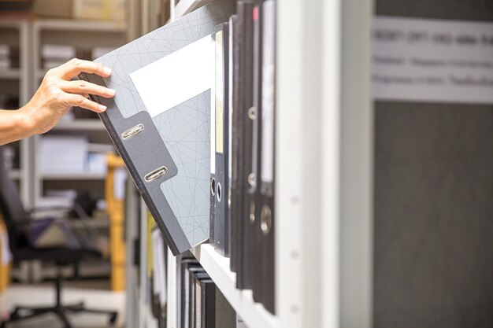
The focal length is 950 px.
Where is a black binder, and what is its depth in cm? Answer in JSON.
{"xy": [235, 149], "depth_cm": 114.8}
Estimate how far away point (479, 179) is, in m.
1.092
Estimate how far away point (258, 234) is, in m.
1.107
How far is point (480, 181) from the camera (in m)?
1.092
